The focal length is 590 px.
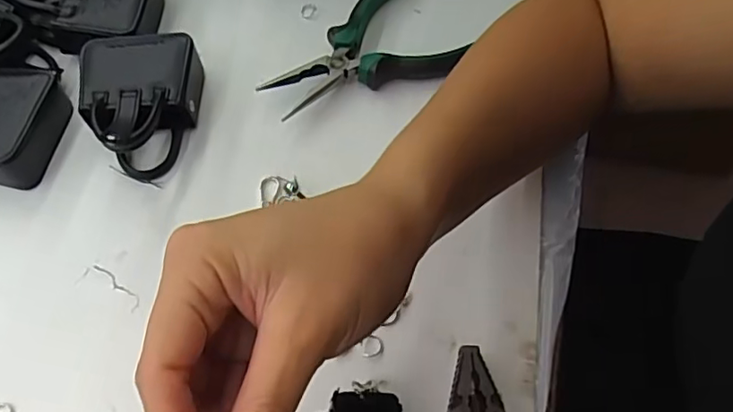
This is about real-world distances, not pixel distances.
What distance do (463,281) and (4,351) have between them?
26.7cm

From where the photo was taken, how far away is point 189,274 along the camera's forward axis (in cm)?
18.1

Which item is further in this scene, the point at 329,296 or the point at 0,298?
the point at 0,298

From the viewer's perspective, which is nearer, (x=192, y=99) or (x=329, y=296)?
(x=329, y=296)

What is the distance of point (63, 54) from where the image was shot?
42.0 centimetres

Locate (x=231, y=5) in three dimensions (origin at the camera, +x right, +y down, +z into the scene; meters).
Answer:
(-0.107, -0.157, 0.456)

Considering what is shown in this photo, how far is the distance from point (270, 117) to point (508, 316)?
0.659 feet

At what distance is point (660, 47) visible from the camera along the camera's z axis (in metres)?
0.301

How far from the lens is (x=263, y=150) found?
1.284 feet

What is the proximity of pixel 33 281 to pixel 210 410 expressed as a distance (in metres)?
0.206

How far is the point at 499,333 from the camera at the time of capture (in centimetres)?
33.9

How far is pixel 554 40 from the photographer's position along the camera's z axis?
1.005ft

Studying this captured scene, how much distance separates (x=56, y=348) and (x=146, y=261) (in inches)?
2.74

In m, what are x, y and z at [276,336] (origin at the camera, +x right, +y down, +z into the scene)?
(-0.028, 0.040, 0.180)

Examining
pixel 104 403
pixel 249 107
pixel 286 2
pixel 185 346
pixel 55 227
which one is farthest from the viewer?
pixel 286 2

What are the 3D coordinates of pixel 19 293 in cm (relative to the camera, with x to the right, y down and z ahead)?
(-20.8, 5.2, 33.8)

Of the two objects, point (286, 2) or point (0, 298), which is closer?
point (0, 298)

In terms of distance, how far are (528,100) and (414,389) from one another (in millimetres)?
161

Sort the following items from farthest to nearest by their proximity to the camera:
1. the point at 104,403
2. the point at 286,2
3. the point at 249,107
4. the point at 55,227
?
the point at 286,2 > the point at 249,107 > the point at 55,227 > the point at 104,403

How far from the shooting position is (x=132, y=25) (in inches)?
15.86

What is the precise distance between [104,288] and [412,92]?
0.792 feet

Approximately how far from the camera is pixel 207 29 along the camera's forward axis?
43.9 cm

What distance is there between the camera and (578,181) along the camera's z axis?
39.0 cm
